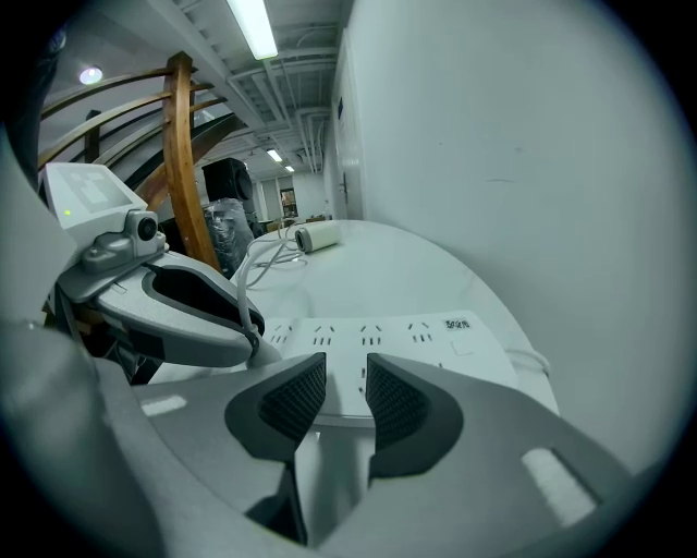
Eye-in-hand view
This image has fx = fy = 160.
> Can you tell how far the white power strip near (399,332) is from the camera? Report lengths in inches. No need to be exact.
approximately 5 inches
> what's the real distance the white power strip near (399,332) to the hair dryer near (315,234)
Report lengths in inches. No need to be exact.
approximately 13 inches
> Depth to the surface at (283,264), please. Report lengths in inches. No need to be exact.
approximately 15 inches
